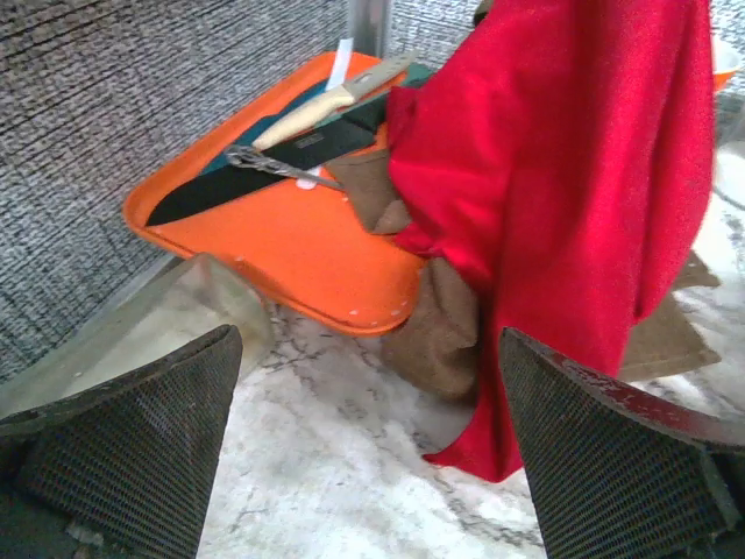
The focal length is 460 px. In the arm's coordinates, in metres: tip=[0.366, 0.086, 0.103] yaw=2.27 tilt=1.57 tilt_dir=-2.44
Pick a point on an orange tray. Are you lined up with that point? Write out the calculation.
Orange tray: at (298, 243)
Going straight down, the gripper lands at: (349, 447)
Gap right in the image ~ -0.039 m
Gap up in the image ~ 0.134 m
Image right, in the arm's axes = (cos(yaw), sin(yaw)) = (cos(2.27), sin(2.27)) = (-0.644, 0.765)
Image up, in the arm's axes = (-sin(yaw), cos(yaw)) = (-0.765, -0.644)
Move = gap right * image right + gap up * image up = -0.039 * (-0.644, 0.765) + 0.134 * (-0.765, -0.644) = (-0.077, -0.116) m
New position = tip + move = (0.366, 0.086) + (-0.077, -0.116) = (0.289, -0.030) m
Length of the move = sqrt((-0.077)**2 + (-0.116)**2) = 0.139 m
Lined up (within 0.02 m)? 0.139 >= 0.02, so no
